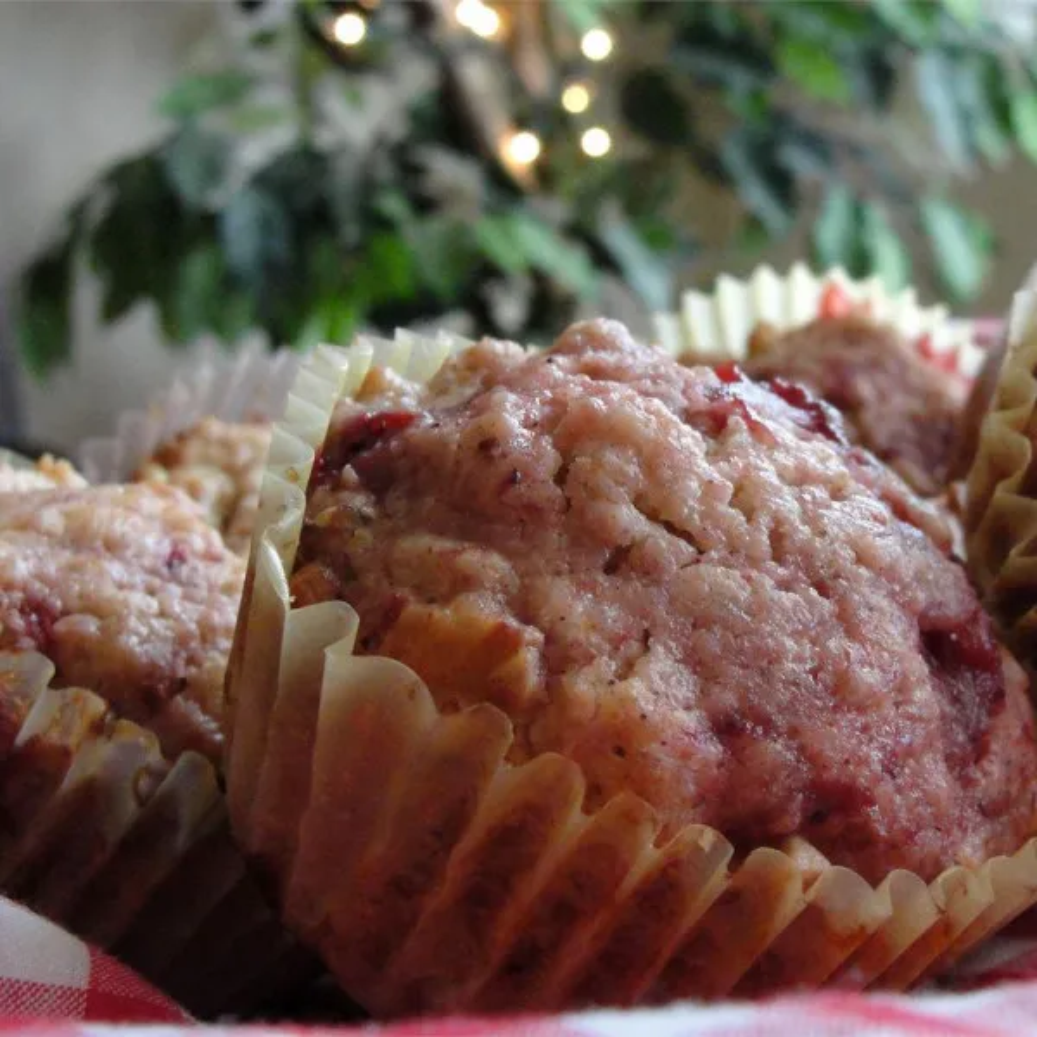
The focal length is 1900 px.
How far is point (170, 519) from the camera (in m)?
0.32
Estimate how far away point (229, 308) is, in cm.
60.6
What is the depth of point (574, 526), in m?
0.27
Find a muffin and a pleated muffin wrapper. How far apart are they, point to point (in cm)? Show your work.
Muffin: pixel (846, 356), depth: about 36.7 cm
Pleated muffin wrapper: pixel (801, 305), depth: about 46.2 cm
Difference in the image plane: about 2.1 cm
Depth difference = 46.2 - 36.7 = 9.5 cm
Straight-line distance = sqrt(difference in the image plane^2 + depth difference^2) = sqrt(2.1^2 + 9.5^2) = 9.7 cm
